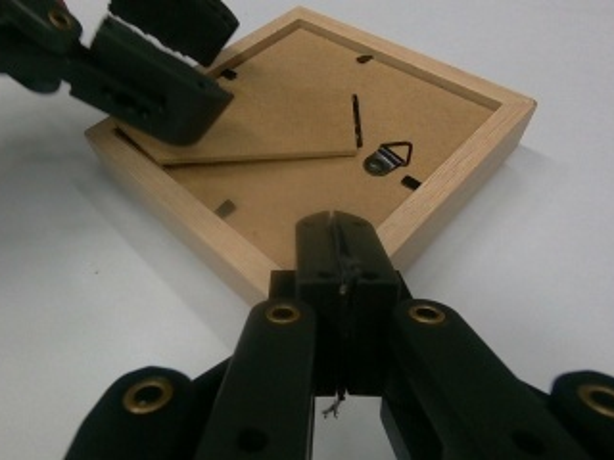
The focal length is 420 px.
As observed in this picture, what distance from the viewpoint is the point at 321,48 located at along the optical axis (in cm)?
18.7

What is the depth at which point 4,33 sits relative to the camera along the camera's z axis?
97 mm

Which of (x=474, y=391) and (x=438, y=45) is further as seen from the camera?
(x=438, y=45)

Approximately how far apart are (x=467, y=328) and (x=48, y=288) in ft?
0.483

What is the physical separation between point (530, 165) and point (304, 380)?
157mm

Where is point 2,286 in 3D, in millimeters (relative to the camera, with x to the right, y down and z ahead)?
(-115, 21, 151)

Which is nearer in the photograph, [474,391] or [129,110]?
[474,391]

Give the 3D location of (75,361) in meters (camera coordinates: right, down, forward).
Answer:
(-0.076, 0.043, 0.133)

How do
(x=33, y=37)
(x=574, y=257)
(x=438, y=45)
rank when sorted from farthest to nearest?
(x=438, y=45)
(x=574, y=257)
(x=33, y=37)

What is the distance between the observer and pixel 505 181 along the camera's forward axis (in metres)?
0.170

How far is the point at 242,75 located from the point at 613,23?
0.207 meters

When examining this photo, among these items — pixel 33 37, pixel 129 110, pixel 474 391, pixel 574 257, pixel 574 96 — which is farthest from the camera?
pixel 574 96

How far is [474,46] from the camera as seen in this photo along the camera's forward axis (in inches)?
8.93

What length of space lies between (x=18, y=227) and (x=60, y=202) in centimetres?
1.9

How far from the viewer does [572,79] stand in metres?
0.206

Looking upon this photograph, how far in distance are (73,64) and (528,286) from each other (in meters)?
0.152

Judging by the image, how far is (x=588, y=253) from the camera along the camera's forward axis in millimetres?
149

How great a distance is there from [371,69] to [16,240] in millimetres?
162

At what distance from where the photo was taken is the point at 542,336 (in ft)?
0.433

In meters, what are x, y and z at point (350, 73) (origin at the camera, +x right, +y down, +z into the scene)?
(0.018, -0.065, 0.174)

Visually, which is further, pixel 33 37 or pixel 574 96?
pixel 574 96

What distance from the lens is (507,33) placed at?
23.3cm

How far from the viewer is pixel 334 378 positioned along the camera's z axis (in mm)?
77
